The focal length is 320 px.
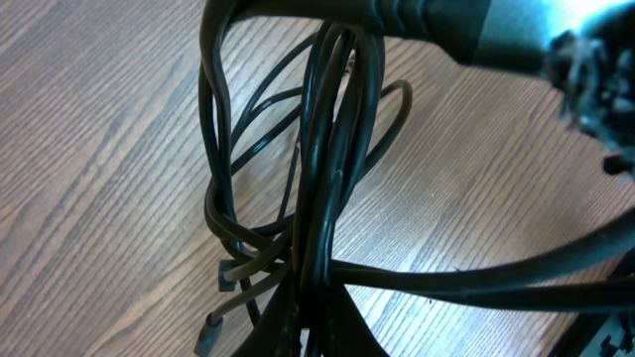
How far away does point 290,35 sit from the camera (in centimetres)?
29.6

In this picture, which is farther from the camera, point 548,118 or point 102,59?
point 548,118

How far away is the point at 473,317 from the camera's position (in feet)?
1.102

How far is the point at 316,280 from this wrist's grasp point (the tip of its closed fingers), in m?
0.015

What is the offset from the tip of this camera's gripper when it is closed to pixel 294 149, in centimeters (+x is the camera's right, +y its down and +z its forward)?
(-2.2, -6.1, 20.4)

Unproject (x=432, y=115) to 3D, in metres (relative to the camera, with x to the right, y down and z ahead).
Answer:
(0.114, -0.064, 0.322)

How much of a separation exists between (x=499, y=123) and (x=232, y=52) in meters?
0.276

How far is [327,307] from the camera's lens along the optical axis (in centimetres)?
7.5

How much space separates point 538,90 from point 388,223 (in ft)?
0.718

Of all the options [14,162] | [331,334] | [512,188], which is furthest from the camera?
[512,188]

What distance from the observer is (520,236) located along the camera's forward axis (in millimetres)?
344

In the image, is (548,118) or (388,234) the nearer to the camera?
(388,234)

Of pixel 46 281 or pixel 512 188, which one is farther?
pixel 512 188

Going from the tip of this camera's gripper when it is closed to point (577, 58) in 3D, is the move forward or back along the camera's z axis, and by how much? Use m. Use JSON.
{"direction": "back", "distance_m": 0.058}

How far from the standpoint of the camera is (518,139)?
34.0 cm

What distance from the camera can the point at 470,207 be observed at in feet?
1.090

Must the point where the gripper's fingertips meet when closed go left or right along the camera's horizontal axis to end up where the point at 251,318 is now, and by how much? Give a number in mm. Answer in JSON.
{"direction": "left", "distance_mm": 59}

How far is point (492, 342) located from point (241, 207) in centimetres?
29.9

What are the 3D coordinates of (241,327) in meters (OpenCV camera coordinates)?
(-0.070, 0.136, 0.294)

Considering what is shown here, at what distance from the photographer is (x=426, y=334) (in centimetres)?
32.7

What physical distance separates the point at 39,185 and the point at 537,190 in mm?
474

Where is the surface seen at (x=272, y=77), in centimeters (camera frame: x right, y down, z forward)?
(-4.2, -9.2, 29.4)

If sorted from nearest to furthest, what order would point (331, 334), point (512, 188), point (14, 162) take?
1. point (331, 334)
2. point (14, 162)
3. point (512, 188)

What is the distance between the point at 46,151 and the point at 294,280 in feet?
0.933

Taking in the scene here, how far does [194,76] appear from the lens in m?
0.282

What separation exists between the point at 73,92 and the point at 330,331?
306 mm

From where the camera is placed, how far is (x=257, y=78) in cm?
29.2
